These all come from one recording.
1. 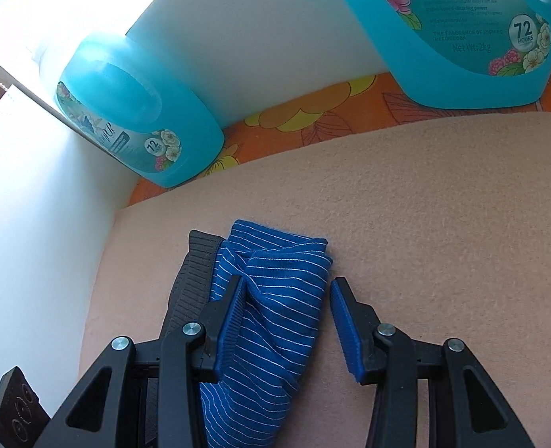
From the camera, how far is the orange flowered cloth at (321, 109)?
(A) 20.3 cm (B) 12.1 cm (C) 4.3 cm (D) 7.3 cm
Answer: A
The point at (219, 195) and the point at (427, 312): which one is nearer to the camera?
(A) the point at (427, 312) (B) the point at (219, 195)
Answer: A
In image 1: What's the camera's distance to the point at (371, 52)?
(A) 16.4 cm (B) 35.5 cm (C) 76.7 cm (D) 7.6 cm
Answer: A
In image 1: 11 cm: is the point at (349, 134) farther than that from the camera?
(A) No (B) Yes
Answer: B
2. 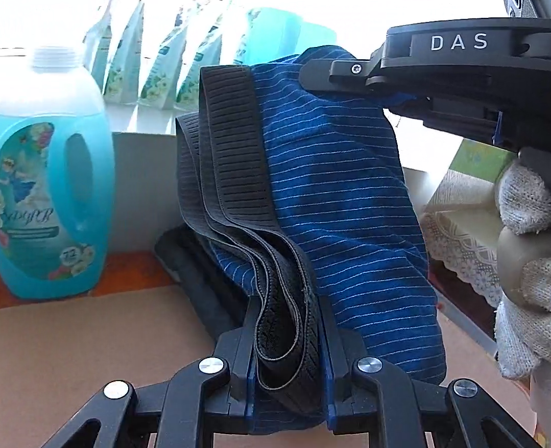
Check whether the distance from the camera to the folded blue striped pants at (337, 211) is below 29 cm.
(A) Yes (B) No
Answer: A
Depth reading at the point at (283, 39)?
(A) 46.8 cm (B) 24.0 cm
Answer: A
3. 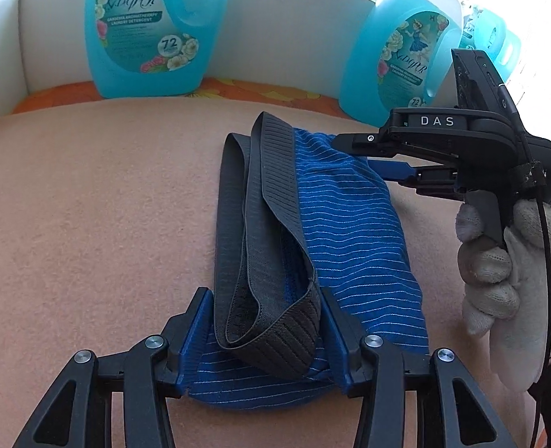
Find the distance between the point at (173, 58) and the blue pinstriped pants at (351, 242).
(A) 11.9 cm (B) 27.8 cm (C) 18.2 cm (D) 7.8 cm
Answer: B
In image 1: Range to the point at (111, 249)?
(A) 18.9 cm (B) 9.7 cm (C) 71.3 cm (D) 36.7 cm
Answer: D
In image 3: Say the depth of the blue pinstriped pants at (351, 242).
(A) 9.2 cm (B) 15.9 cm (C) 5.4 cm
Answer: B
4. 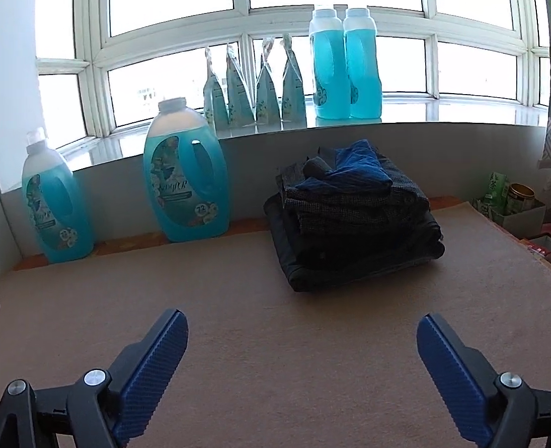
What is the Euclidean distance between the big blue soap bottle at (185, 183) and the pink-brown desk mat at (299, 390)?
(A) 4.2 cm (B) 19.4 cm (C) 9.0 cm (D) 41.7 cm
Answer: D
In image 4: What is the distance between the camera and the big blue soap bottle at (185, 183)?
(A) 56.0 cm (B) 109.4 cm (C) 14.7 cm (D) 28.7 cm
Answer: A
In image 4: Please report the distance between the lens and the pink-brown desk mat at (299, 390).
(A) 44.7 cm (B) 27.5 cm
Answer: B
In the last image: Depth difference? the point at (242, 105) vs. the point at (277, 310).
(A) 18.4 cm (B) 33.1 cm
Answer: B
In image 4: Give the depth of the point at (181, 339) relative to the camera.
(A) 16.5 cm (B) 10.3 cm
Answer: B
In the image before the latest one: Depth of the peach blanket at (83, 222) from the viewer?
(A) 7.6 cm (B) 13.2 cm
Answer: B
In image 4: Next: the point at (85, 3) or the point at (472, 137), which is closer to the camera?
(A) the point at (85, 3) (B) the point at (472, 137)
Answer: B
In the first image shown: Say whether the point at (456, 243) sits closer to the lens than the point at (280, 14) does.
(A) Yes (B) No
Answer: A
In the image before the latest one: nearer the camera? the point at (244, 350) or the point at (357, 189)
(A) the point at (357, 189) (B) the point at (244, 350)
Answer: B
